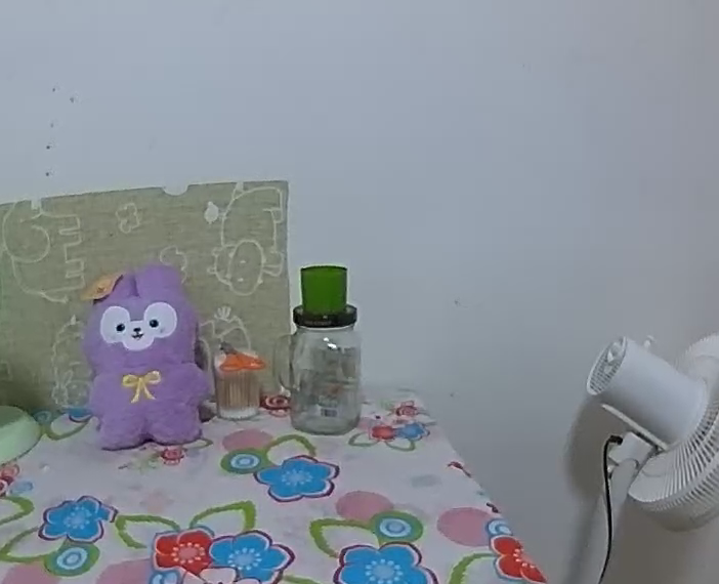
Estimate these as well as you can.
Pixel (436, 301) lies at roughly 85.2 cm from the camera.
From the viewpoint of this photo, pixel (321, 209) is 79.8 cm away.
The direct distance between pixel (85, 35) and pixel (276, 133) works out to 27.3 cm.
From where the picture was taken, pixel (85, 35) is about 69.0 cm away.
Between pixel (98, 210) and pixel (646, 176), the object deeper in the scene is pixel (646, 176).
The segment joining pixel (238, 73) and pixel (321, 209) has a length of 20.3 cm.
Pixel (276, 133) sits 76.7 cm from the camera.
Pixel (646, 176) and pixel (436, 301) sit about 38.5 cm from each other.
